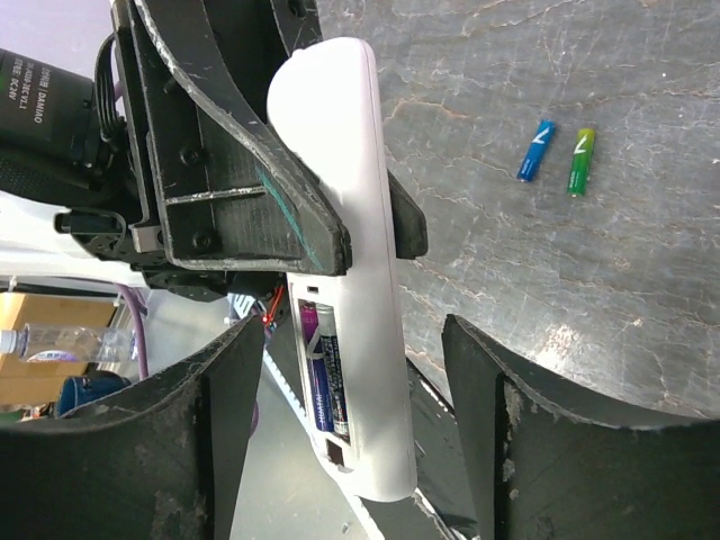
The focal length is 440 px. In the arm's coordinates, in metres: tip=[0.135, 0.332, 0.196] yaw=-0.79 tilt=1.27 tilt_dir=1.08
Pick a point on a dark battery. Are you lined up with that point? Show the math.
Dark battery: at (326, 315)
Where the gripper would land if lowered vertically: (351, 324)
Gap right in the image ≈ 0.008 m (measured in the arm's xy plane; from this camera angle, the point appears left of the landing spot)
Gap up in the image ≈ 0.001 m
Image right, in the arm's axes = (cos(yaw), sin(yaw)) = (cos(-0.79), sin(-0.79)) = (0.704, -0.710)
Image up, in the arm's axes = (-sin(yaw), cos(yaw)) = (0.710, 0.704)
Move = gap right × image right + gap up × image up = 0.008 × (0.704, -0.710) + 0.001 × (0.710, 0.704) = (0.006, -0.005) m
Goal = tip + move = (0.135, 0.332) + (0.006, -0.005) = (0.141, 0.327) m
Length of the move = √(0.006² + (-0.005)²) = 0.008 m
Lined up (within 0.02 m)? 0.008 < 0.02, so yes
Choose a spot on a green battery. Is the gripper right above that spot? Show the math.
Green battery: at (586, 135)
Where the gripper would land if lowered vertically: (351, 324)
Gap right in the image ≈ 0.044 m
Gap up in the image ≈ 0.132 m
Image right, in the arm's axes = (cos(yaw), sin(yaw)) = (cos(-0.79), sin(-0.79)) = (0.704, -0.710)
Image up, in the arm's axes = (-sin(yaw), cos(yaw)) = (0.710, 0.704)
Move = gap right × image right + gap up × image up = 0.044 × (0.704, -0.710) + 0.132 × (0.710, 0.704) = (0.125, 0.062) m
Goal = tip + move = (0.135, 0.332) + (0.125, 0.062) = (0.260, 0.394) m
Length of the move = √(0.125² + 0.062²) = 0.140 m
Lined up (within 0.02 m)? 0.140 ≥ 0.02, so no
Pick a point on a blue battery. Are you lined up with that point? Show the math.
Blue battery: at (531, 163)
Where the gripper would land if lowered vertically: (351, 324)
Gap right in the image ≈ 0.007 m
Gap up in the image ≈ 0.127 m
Image right, in the arm's axes = (cos(yaw), sin(yaw)) = (cos(-0.79), sin(-0.79)) = (0.704, -0.710)
Image up, in the arm's axes = (-sin(yaw), cos(yaw)) = (0.710, 0.704)
Move = gap right × image right + gap up × image up = 0.007 × (0.704, -0.710) + 0.127 × (0.710, 0.704) = (0.095, 0.084) m
Goal = tip + move = (0.135, 0.332) + (0.095, 0.084) = (0.230, 0.416) m
Length of the move = √(0.095² + 0.084²) = 0.127 m
Lined up (within 0.02 m)? 0.127 ≥ 0.02, so no
